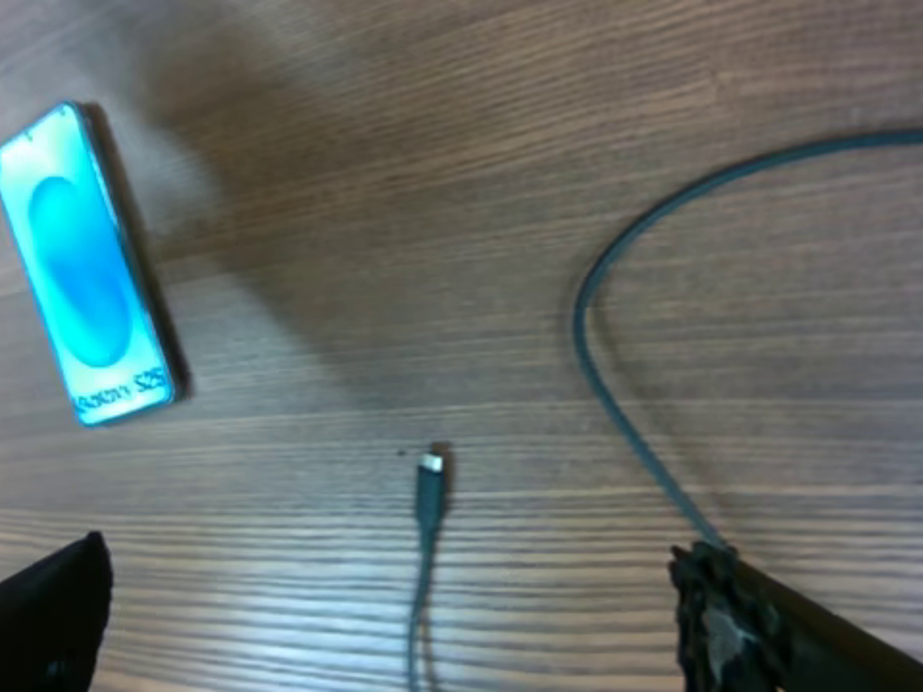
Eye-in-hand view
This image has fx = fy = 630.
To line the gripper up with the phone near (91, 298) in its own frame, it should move 14.6 centimetres left and 3.2 centimetres down.
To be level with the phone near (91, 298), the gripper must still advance 20.4 centimetres.
